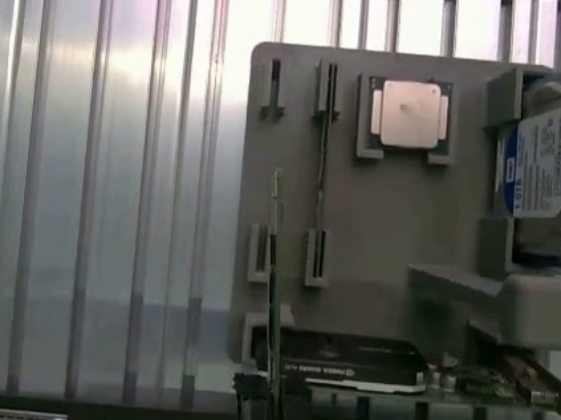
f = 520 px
What's the distance between the spot at (35, 371) and the spot at (45, 66) (mm)? Leave out the unit. -> 208
I want to know how far the spot at (23, 256) is from the spot at (353, 25). In mm, please. Leave out the unit. -> 277
Check whether the distance from the camera to the spot at (120, 68) is below 200 millimetres. -> No.
Is the spot at (515, 395) set back farther from the camera than the spot at (353, 25)? -> No.
